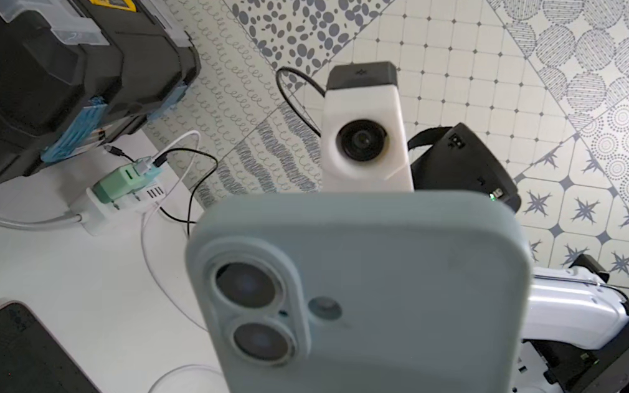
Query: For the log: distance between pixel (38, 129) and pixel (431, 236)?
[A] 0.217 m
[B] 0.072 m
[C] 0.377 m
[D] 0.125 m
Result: [C] 0.377 m
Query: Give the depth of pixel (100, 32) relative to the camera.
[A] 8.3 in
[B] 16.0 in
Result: [B] 16.0 in
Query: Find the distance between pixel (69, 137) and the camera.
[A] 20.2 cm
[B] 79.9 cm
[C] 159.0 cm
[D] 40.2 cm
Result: [D] 40.2 cm
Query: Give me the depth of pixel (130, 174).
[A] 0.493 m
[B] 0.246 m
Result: [A] 0.493 m
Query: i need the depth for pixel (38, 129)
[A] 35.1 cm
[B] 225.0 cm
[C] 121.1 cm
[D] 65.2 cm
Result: [A] 35.1 cm
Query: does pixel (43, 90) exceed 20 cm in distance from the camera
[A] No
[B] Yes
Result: [B] Yes
